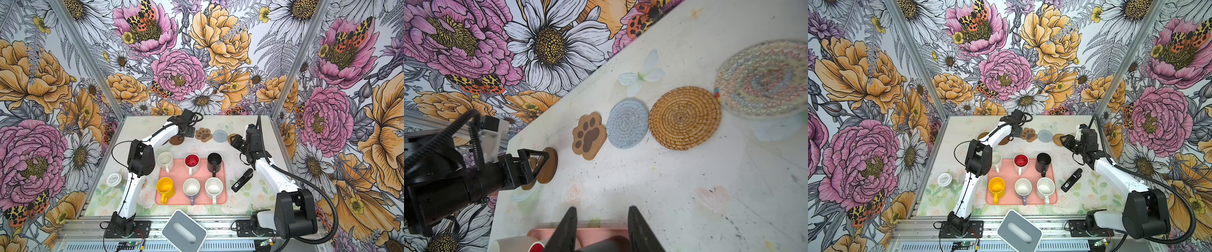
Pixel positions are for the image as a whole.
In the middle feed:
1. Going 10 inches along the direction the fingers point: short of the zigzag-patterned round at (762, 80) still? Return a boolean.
false
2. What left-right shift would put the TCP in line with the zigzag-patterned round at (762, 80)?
right: 9 inches
